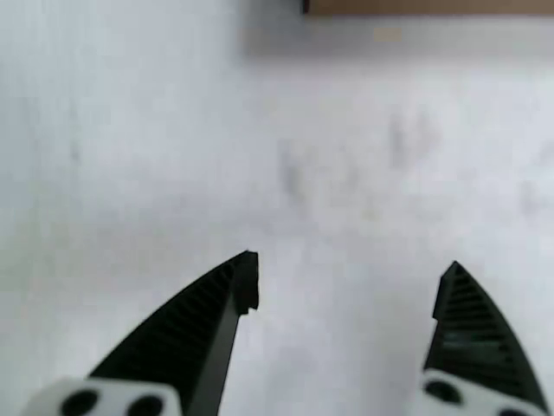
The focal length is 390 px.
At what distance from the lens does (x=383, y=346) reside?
180 mm

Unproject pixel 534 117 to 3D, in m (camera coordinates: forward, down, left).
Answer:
(0.182, -0.042, -0.120)

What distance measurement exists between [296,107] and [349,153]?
33mm

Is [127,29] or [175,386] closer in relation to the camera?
[175,386]

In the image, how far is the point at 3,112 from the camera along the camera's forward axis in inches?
7.48

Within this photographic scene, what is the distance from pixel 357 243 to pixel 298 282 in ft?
0.108

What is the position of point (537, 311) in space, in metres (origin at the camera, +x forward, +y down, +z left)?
(0.179, 0.047, -0.119)

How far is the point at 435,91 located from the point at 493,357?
0.134m

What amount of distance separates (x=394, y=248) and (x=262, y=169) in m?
0.072

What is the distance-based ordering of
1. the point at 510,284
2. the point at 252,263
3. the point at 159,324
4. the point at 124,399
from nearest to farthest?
the point at 124,399, the point at 159,324, the point at 252,263, the point at 510,284

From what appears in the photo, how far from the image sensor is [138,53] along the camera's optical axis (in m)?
0.189

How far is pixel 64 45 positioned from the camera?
0.625 ft

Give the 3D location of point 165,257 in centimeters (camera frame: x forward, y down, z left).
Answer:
(18.4, 2.4, 5.2)

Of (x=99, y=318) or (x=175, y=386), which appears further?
(x=99, y=318)

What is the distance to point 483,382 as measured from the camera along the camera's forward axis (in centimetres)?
7.8

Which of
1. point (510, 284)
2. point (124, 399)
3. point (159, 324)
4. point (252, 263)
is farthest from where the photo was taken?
point (510, 284)

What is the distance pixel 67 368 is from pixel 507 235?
213 mm

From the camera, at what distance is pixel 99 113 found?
0.188 meters

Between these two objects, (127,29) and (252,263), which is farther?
(127,29)

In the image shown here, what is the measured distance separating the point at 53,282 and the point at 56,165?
5.6 cm

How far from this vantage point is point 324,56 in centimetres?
18.6

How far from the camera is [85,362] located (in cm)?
18.3

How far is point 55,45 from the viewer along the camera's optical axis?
19.1 centimetres
